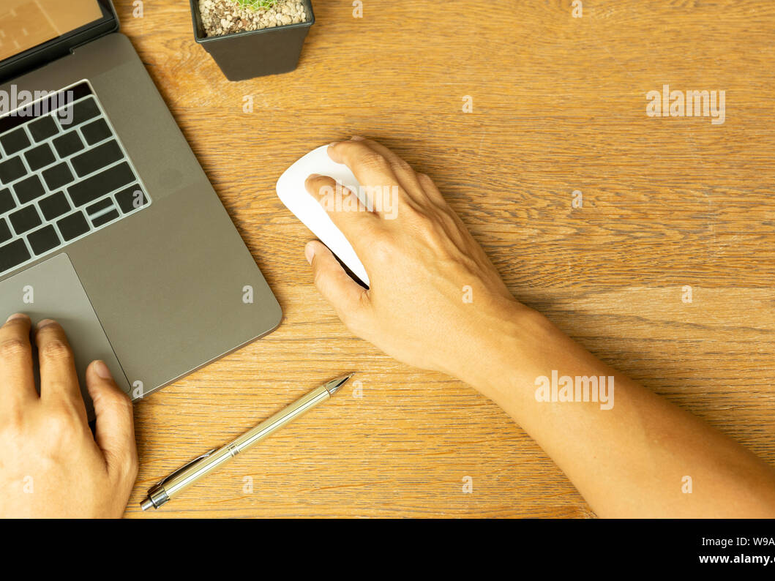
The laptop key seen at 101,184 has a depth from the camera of 15 inches.
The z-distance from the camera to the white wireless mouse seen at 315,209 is 16 inches.
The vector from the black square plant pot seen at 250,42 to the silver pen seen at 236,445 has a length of 9 inches.
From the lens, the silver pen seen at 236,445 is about 15 inches away.
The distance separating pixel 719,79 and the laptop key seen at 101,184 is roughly 16 inches.
